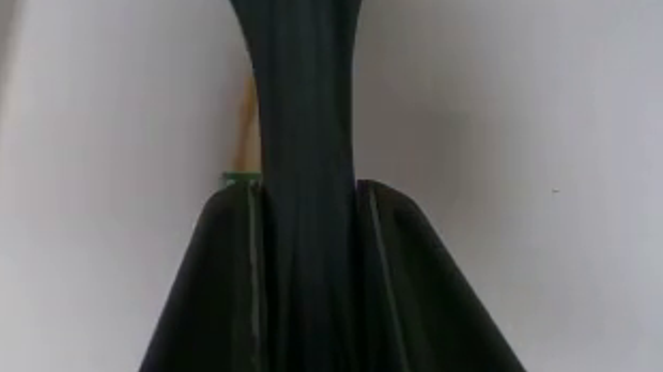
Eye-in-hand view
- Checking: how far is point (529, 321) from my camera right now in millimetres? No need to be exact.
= 241
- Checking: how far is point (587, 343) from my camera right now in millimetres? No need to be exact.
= 238
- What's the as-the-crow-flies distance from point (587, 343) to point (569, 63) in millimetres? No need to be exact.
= 95
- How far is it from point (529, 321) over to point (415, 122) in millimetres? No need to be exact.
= 79
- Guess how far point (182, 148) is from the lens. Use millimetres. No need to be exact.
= 261
